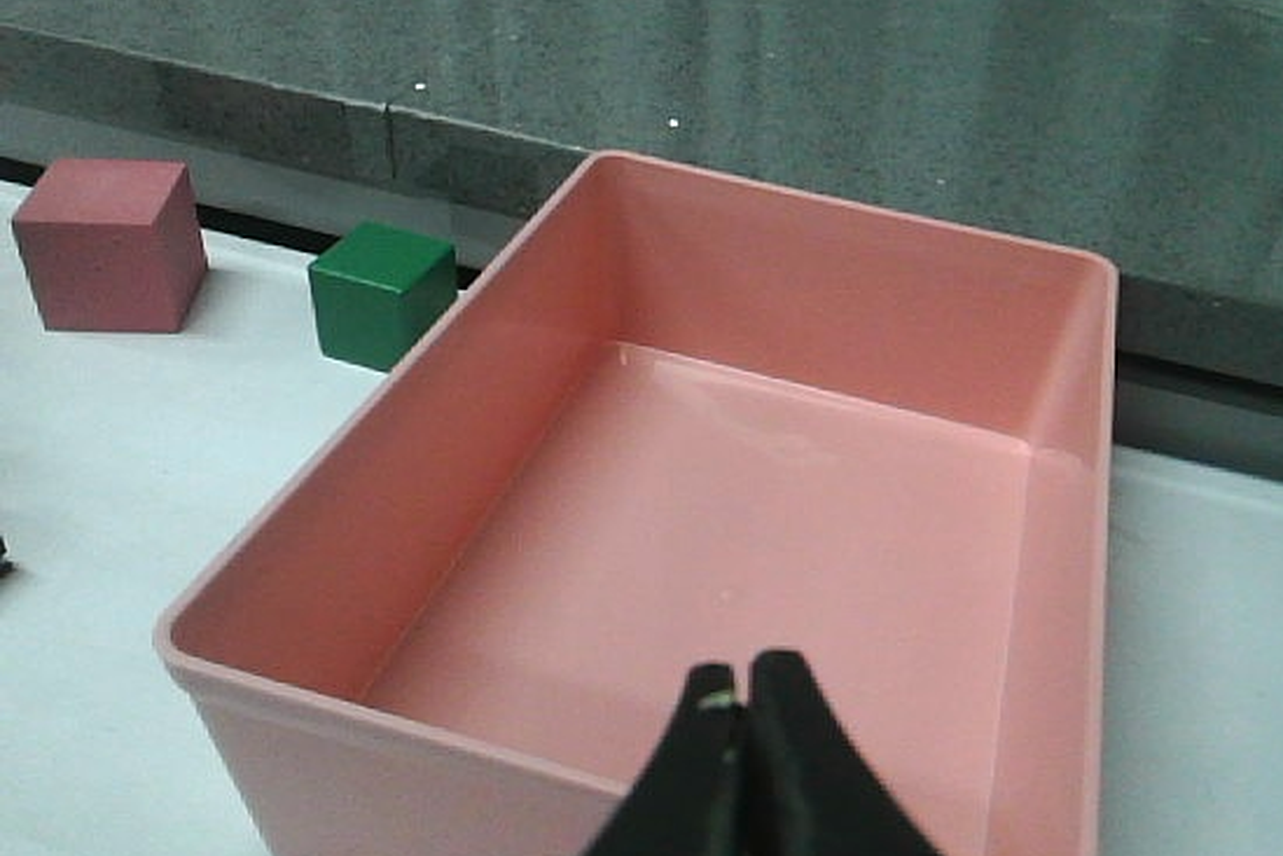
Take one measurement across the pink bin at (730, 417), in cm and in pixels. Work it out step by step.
True span ~ 25.4 cm
Opposite edges: (247, 529), (1104, 561)
Apparent span = sqrt((1104 - 247)**2 + (561 - 529)**2) = 858 px
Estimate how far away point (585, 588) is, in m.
0.45
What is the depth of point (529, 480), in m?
0.49
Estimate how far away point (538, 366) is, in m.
0.50
